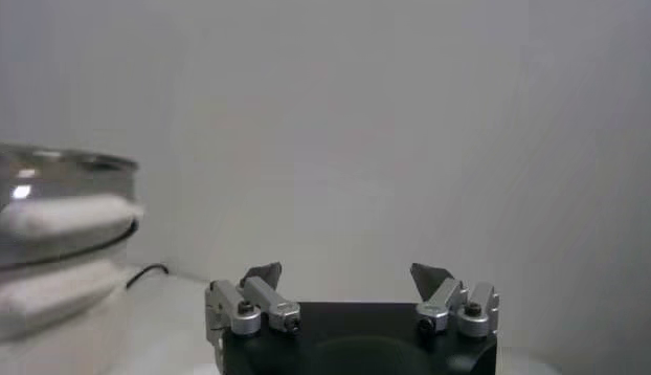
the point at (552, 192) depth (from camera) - 48.6 centimetres
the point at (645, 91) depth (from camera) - 44.8 centimetres
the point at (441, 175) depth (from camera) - 51.7 centimetres
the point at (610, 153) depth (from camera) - 46.5 centimetres
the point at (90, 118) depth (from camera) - 66.3 centimetres
